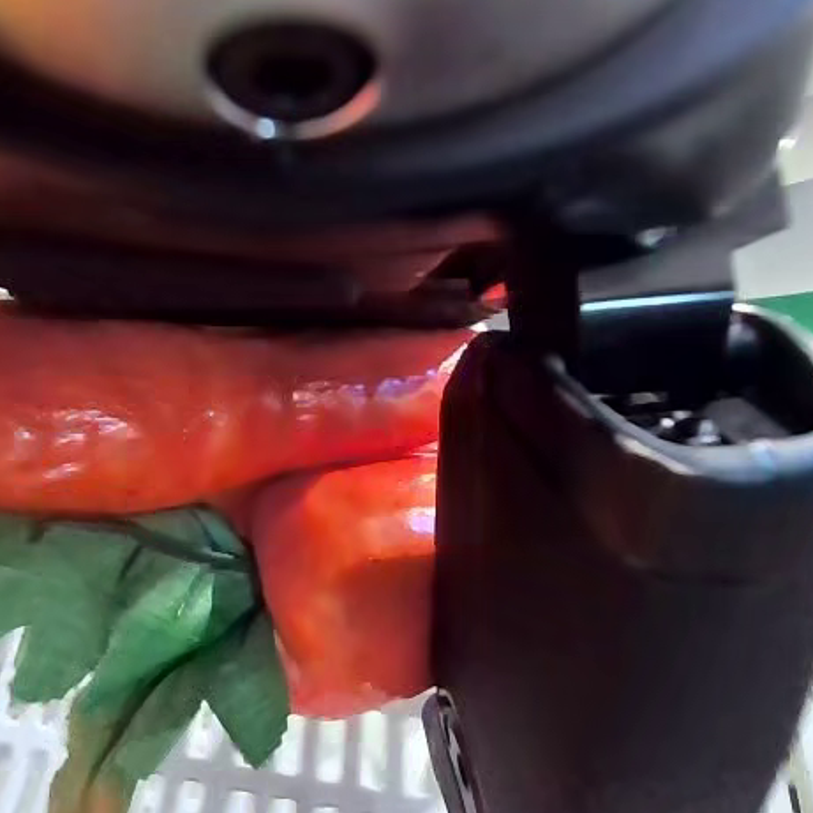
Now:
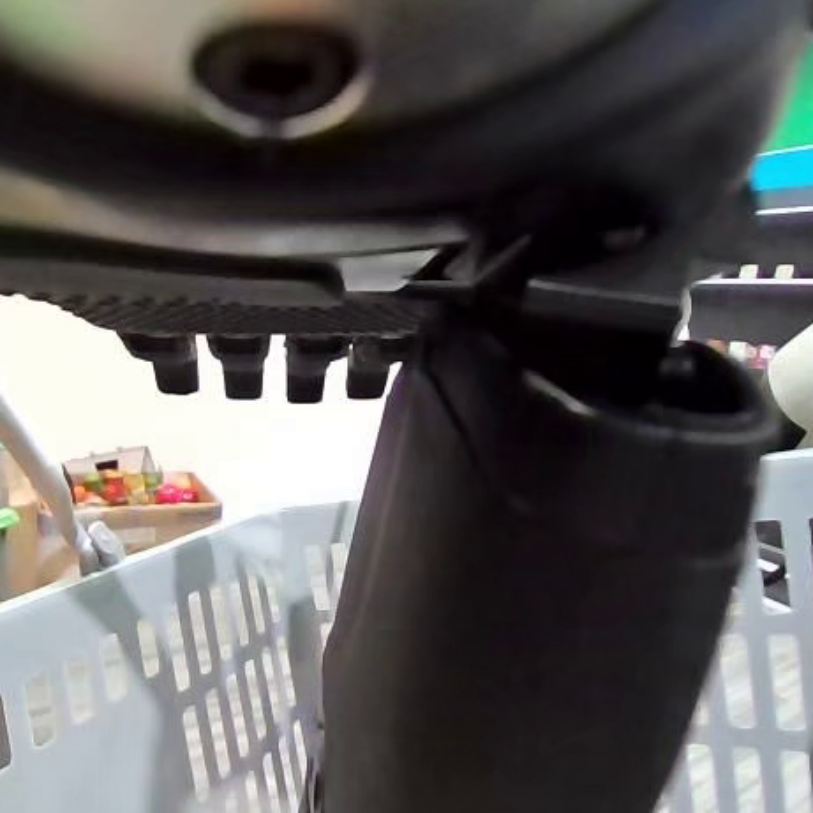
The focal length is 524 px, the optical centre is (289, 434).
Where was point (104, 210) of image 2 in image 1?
moved
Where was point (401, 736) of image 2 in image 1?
on the gripper
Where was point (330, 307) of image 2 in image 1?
on the gripper
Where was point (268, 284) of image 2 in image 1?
on the gripper
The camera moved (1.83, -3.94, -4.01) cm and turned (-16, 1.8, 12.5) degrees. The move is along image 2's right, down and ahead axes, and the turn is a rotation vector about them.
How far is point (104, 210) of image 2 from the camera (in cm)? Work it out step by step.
Match in image 1: it moved, so can't triangulate
Estimated depth ≈ 5.1 cm
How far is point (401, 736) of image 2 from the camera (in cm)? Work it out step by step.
Match in image 1: it moves with the camera, so can't triangulate
Estimated depth ≈ 6.4 cm
